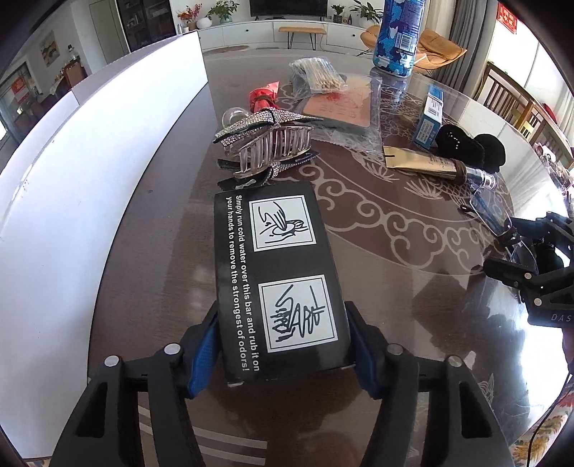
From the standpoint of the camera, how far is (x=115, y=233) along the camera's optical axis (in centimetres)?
15.1

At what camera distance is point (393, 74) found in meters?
0.301

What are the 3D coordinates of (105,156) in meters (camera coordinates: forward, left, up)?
(0.122, 0.139, 0.074)

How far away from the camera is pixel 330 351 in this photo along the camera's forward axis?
90mm

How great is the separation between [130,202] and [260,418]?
202mm

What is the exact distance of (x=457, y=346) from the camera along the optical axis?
10.8 centimetres

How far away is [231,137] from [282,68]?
29.9 cm

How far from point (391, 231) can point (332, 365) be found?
106 mm

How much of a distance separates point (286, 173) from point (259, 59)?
360 millimetres

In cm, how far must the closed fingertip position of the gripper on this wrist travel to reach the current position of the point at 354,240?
6.7

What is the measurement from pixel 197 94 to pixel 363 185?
0.920 feet

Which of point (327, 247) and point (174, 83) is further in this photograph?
point (174, 83)

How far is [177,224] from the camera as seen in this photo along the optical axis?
0.154 meters

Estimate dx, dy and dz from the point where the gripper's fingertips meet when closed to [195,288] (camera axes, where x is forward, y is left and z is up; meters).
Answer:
(0.003, 0.055, 0.010)

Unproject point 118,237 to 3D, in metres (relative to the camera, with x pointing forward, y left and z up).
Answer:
(0.152, 0.139, 0.010)

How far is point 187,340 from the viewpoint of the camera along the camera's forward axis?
0.269 feet

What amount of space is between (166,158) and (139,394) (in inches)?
8.24

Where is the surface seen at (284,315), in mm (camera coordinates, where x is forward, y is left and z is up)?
(97, -2, -30)

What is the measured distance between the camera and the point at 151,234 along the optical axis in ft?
0.498

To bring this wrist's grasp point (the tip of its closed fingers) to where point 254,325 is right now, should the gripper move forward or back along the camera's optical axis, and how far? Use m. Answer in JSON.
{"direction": "back", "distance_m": 0.034}

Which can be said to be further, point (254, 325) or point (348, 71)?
point (348, 71)

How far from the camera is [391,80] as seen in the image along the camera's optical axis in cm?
28.8

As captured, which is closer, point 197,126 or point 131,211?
point 131,211

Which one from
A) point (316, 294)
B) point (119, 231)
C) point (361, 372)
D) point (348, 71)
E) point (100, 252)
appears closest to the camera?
point (361, 372)

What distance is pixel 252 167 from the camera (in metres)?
0.144

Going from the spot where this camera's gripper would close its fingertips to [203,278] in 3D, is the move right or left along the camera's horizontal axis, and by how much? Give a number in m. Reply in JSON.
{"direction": "left", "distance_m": 0.050}

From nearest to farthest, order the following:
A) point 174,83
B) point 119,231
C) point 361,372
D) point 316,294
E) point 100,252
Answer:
point 361,372 < point 316,294 < point 100,252 < point 119,231 < point 174,83
